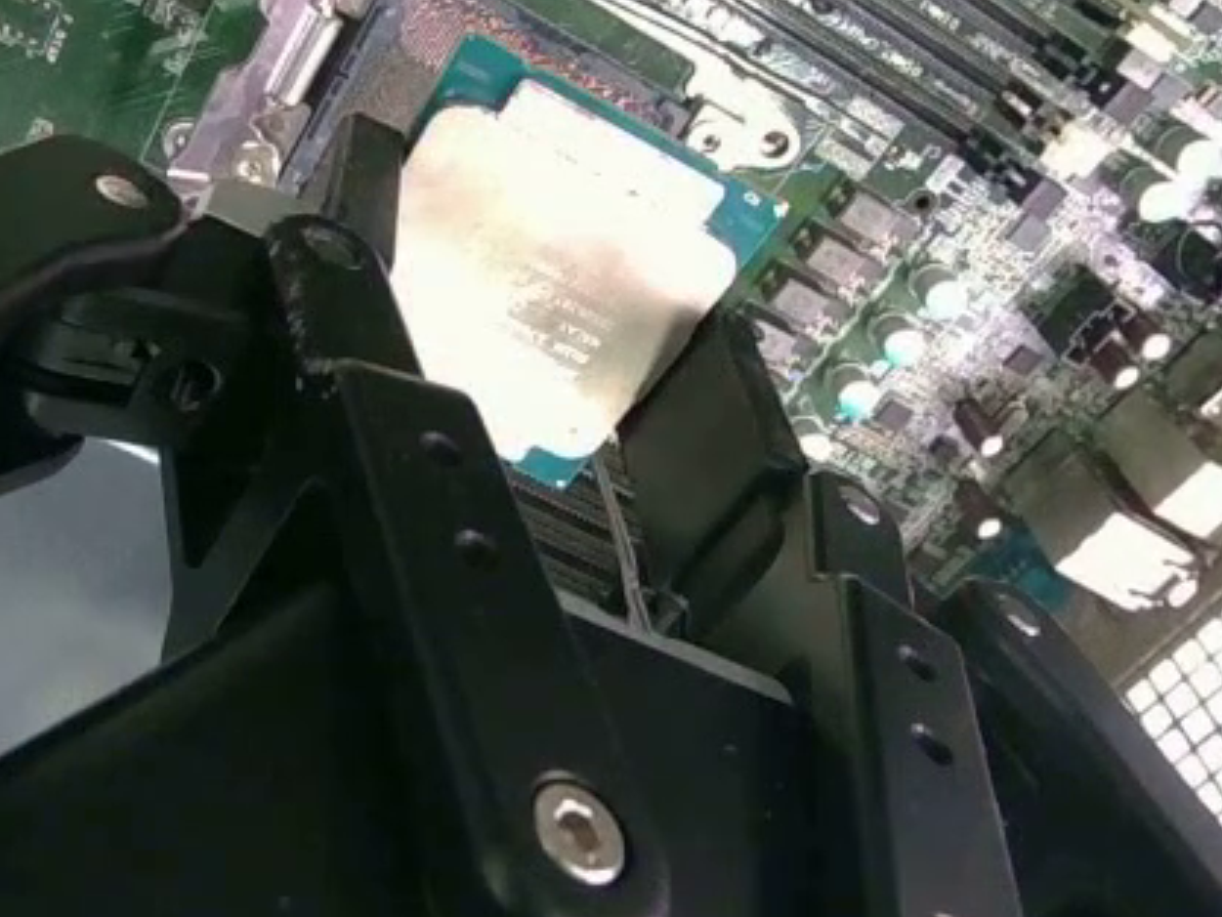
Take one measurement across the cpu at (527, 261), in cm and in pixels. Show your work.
Real size ≈ 4.2 cm
Opposite edges: (399, 180), (674, 354)
Apparent size = sqrt((674 - 399)^2 + (354 - 180)^2) = 325 px
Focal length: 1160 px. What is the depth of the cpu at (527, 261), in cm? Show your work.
Distance from the camera = focal length * real size / apparent size = 1160 * 4.2 / 325 = 15.0 cm
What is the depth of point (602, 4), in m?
0.203
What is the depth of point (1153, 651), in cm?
23.0
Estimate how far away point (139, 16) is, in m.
0.208
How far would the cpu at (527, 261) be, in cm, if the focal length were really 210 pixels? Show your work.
Distance from the camera = focal length * real size / apparent size = 210 * 4.2 / 325 = 2.7 cm
